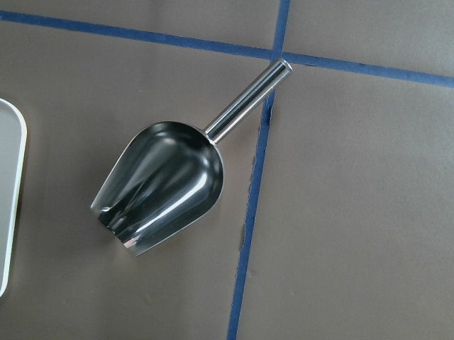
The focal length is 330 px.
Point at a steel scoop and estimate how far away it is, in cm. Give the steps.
Pixel: (163, 184)
Edge pixels: (113, 232), (285, 60)
Size in pixels = sqrt((285 - 113)^2 + (232 - 60)^2) = 243 px
True size: about 23.5 cm
Distance = focal length * true size / size in pixels = 330 * 23.5 / 243 = 31.9 cm
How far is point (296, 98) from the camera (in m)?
0.34
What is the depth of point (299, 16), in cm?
33.3
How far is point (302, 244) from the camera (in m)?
0.34
